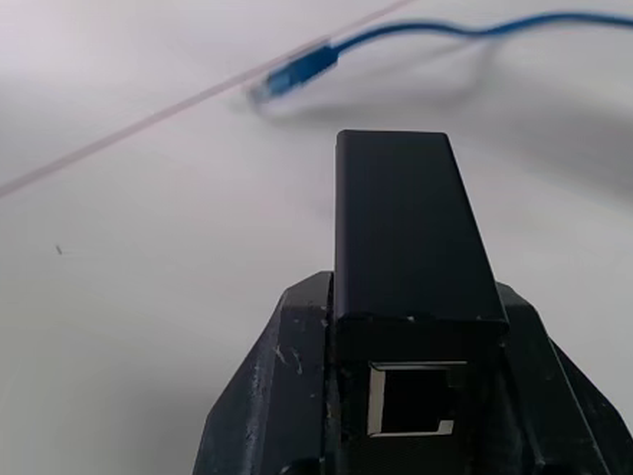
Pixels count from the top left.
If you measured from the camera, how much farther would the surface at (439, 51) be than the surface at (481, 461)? 21.5 cm
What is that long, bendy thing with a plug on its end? an Ethernet cable
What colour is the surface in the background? The surface is white.
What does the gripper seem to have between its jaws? a black block with a square opening
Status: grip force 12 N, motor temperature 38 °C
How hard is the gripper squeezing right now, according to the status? 12 N
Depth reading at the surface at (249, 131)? 22.0 cm
